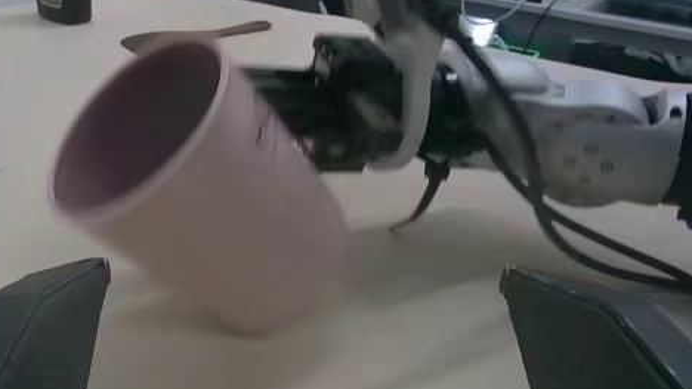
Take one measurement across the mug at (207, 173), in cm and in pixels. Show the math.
Physical span ≈ 12.2 cm
Endpoints: (93, 94), (339, 264)
Span in the image = √((339 − 93)² + (264 − 94)²) = 299 px
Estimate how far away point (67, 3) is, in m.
0.678
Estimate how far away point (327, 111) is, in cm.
27.6
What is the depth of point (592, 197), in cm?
29.9
